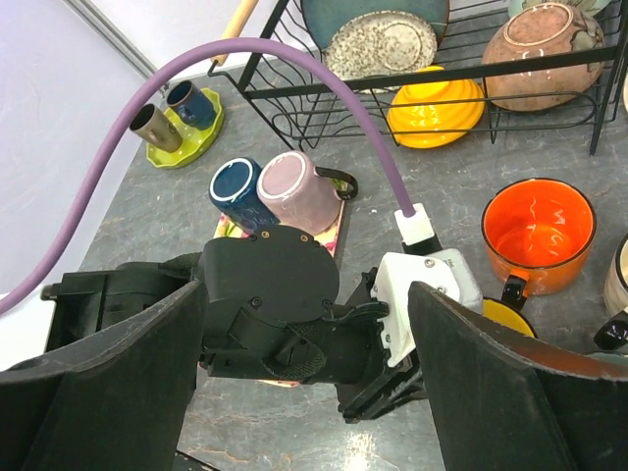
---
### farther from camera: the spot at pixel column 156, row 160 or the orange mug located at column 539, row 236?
the spot at pixel column 156, row 160

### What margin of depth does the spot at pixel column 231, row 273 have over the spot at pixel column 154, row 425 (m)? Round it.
0.08 meters

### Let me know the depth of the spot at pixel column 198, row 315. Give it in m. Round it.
0.14 meters

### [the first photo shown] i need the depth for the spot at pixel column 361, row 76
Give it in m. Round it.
0.60 meters

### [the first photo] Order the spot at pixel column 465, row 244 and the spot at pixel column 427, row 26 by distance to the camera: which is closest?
the spot at pixel column 465, row 244

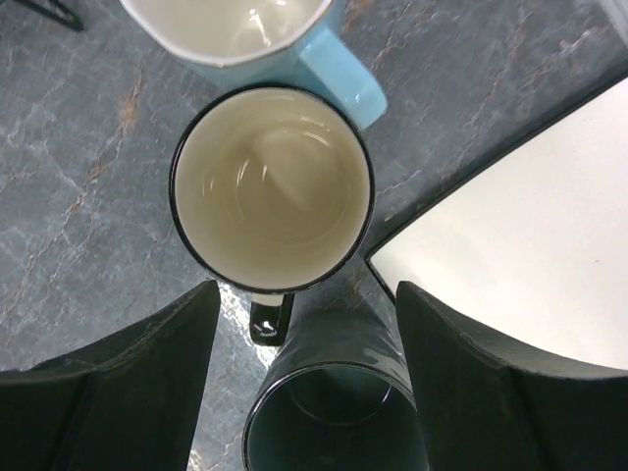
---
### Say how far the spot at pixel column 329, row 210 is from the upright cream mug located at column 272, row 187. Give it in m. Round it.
0.04 meters

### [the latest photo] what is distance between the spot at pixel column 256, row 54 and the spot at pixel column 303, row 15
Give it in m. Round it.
0.12 meters

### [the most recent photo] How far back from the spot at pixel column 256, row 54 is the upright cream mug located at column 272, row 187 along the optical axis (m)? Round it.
0.11 meters

